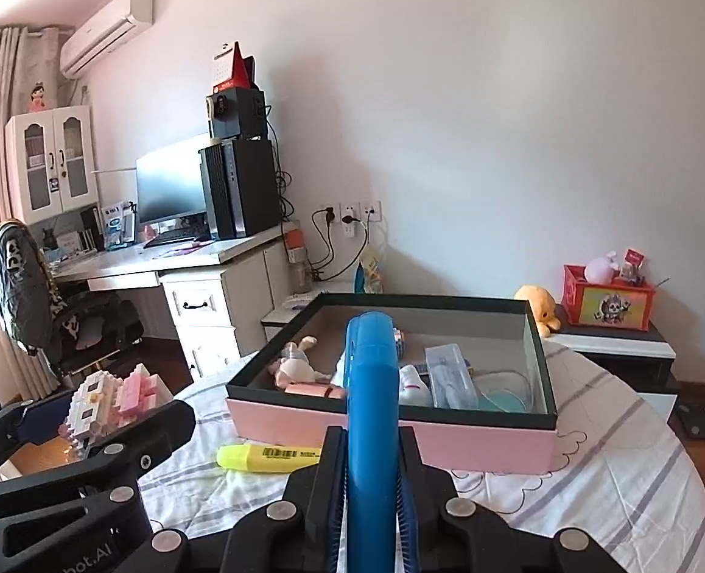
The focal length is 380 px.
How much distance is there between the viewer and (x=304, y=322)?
46.3cm

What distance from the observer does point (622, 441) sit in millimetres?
246

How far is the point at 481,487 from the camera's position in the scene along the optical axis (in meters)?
0.237

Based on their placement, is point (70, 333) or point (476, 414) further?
point (70, 333)

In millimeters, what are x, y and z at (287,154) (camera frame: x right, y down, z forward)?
(-274, -565, 1518)

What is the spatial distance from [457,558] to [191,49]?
210.1 cm

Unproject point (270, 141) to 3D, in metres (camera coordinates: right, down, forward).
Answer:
(-0.331, -0.593, 1.418)

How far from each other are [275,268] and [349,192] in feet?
1.375

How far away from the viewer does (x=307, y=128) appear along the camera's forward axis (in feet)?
4.767

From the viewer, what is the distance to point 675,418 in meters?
1.059

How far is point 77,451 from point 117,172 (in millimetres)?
2350

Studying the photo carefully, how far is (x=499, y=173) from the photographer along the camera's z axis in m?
1.270

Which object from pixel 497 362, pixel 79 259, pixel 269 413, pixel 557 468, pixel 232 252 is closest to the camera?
pixel 557 468

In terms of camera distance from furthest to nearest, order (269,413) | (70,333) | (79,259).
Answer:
(79,259) → (70,333) → (269,413)

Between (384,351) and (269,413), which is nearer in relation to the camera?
(384,351)

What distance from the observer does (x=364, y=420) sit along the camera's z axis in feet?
0.311

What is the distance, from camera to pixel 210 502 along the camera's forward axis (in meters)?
0.244

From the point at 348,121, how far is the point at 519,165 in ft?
2.185

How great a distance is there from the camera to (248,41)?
140.3 cm

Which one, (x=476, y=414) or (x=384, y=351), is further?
(x=476, y=414)

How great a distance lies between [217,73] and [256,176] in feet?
1.545

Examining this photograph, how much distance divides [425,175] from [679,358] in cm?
136.5

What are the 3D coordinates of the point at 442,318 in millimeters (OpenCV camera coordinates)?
(115, 39, 467)
